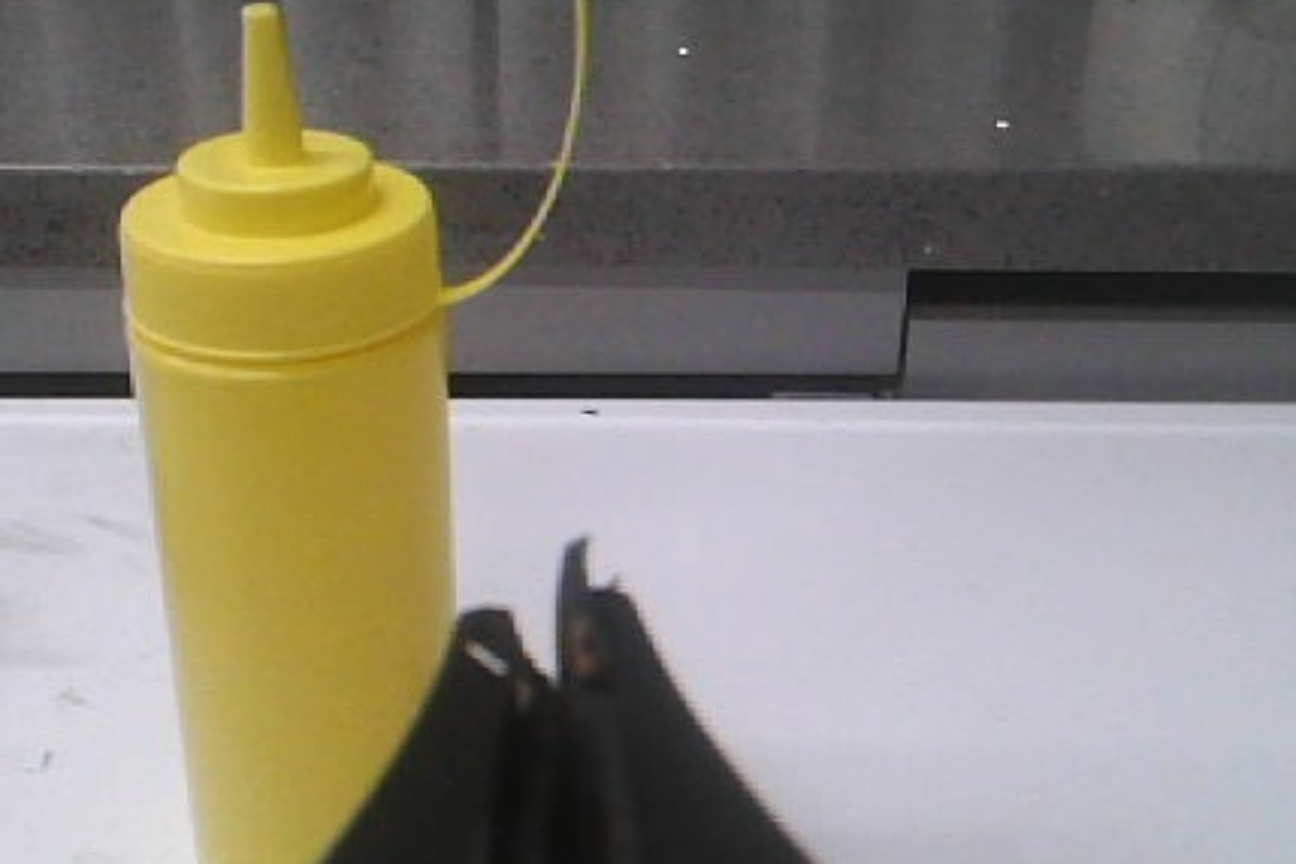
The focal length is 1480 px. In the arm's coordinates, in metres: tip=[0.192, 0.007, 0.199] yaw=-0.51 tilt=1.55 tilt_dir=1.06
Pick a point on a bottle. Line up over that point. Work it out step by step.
Bottle: pixel (285, 291)
Going straight down, the gripper lands: below the picture
Error right in the picture ≈ -0.048 m
Error up in the picture ≈ 0.151 m
Picture right, in the arm's axes = (cos(yaw), sin(yaw)) = (cos(-0.51), sin(-0.51)) = (0.873, -0.488)
Picture up, in the arm's axes = (-sin(yaw), cos(yaw)) = (0.488, 0.873)
Move = error right * picture right + error up * picture up = -0.048 * (0.873, -0.488) + 0.151 * (0.488, 0.873) = (0.032, 0.155) m
Target = tip + move = (0.192, 0.007) + (0.032, 0.155) = (0.224, 0.162) m
Distance to move = sqrt(0.032^2 + 0.155^2) = 0.158 m
Lined up already (within 0.02 m)? 0.158 >= 0.02, so no
